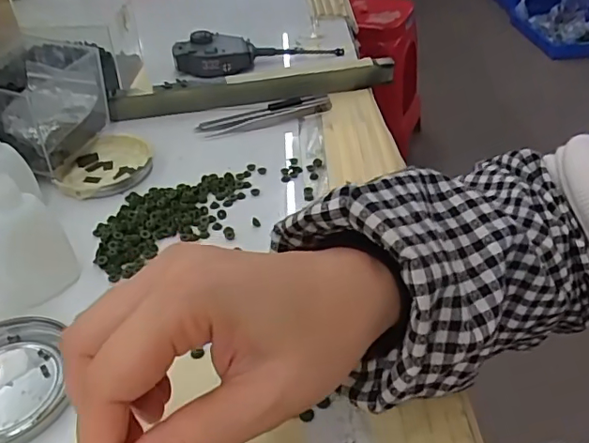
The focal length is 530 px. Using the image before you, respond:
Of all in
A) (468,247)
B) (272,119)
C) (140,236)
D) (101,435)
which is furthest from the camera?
(272,119)

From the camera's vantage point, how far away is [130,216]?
15.06 inches

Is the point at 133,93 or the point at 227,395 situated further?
the point at 133,93

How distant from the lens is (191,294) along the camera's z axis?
0.171 meters

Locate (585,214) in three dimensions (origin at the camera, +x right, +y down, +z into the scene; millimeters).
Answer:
(165, -4, 297)

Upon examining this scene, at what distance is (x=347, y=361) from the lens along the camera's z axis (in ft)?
0.641

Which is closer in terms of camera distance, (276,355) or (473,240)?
(276,355)

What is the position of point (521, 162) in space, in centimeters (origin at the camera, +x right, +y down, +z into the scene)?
(14.1, -3.7, 32.8)

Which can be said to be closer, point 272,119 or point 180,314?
point 180,314

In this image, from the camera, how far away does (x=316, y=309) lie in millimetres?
185

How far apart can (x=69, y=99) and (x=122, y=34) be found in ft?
0.484

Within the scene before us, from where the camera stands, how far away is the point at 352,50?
24.47 inches

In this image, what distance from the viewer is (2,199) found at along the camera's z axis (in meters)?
0.295

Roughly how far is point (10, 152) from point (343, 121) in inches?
10.68

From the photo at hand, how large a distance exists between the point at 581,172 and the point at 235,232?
0.224 m

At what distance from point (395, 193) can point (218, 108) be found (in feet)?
1.084

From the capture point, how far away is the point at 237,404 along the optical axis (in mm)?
176

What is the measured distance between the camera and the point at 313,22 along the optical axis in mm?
686

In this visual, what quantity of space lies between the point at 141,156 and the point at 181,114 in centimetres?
7.8

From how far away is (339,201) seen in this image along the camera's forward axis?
0.717 ft

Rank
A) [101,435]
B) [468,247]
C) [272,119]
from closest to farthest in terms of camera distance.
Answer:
1. [101,435]
2. [468,247]
3. [272,119]

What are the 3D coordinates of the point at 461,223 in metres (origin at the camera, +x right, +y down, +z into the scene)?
(0.078, 0.001, 0.244)

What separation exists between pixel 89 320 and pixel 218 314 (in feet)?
0.158
